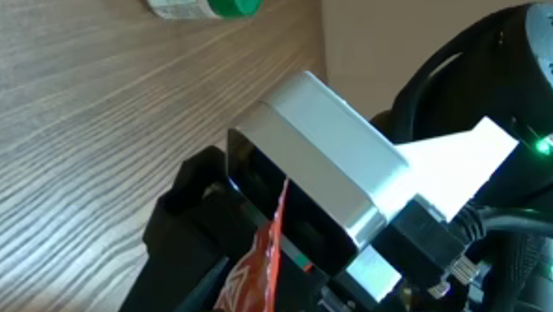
Measured from the camera, the spot at (497, 129) is 19.6 cm away.
In this image, the depth of the spot at (71, 296) is roughly 43.8 cm.
The vector from the spot at (51, 98) to the spot at (208, 156) has a length of 24.3 cm.
In the depth comparison of the spot at (51, 98) and the spot at (208, 156), the closer one is the spot at (208, 156).
The distance separating the spot at (497, 129) and the spot at (225, 193) is roughly 8.9 cm.
